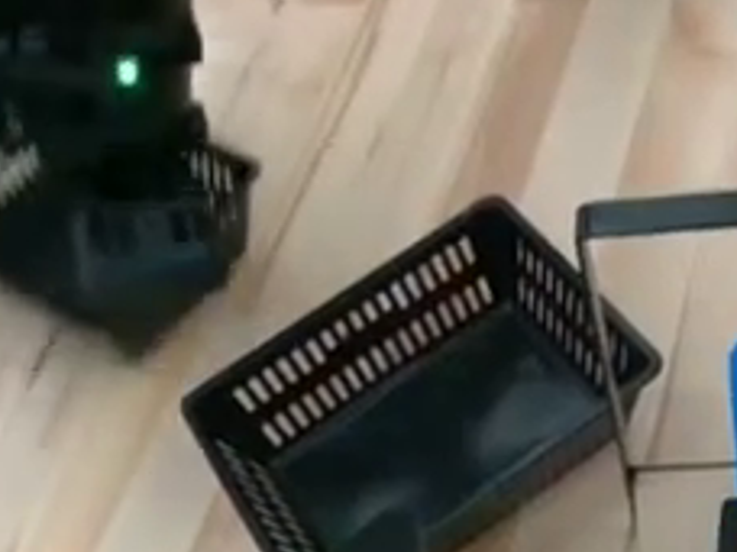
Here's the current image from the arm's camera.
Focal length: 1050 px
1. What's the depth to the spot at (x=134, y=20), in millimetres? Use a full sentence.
The camera sees the spot at (x=134, y=20) at a depth of 401mm.
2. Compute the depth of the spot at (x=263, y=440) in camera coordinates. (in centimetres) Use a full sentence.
The camera sees the spot at (x=263, y=440) at a depth of 44.1cm.
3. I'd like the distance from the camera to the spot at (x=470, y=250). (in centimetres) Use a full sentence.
The camera is separated from the spot at (x=470, y=250) by 44.2cm.
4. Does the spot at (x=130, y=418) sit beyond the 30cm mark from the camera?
yep
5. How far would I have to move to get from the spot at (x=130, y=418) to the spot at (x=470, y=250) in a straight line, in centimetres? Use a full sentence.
A straight line from the spot at (x=130, y=418) to the spot at (x=470, y=250) would be 17.9cm long.
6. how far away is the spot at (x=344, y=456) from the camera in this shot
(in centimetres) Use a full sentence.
The spot at (x=344, y=456) sits 44.4cm from the camera.
